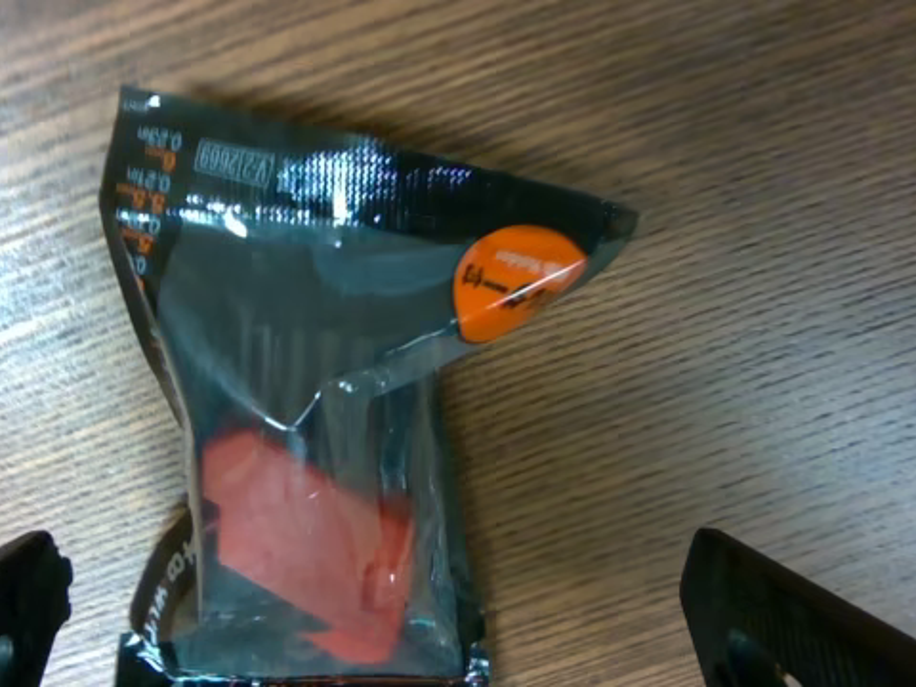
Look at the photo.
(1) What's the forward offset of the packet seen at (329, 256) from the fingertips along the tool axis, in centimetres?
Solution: 1.7 cm.
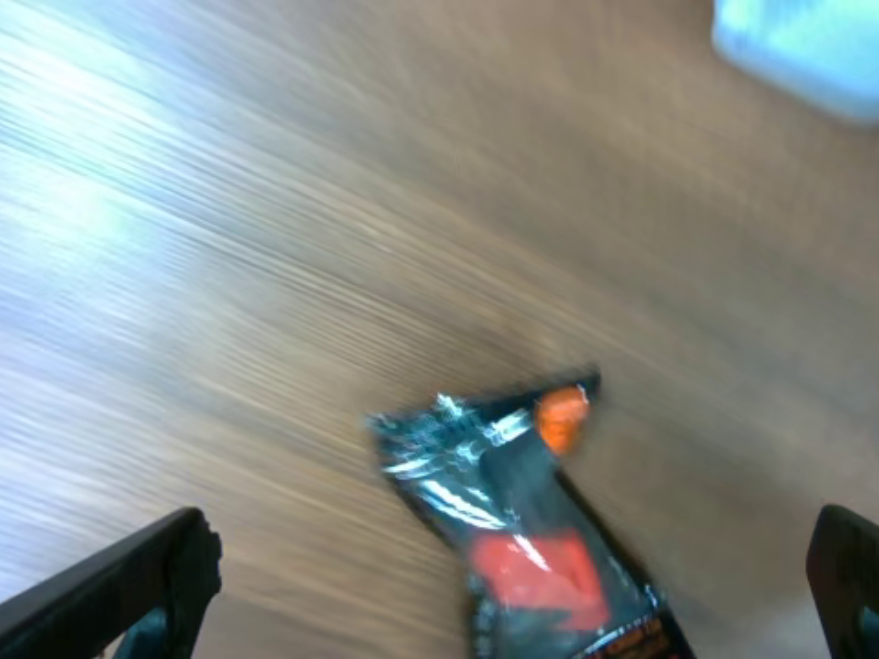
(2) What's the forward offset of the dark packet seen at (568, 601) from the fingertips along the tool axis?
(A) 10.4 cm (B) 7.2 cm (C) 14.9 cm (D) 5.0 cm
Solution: B
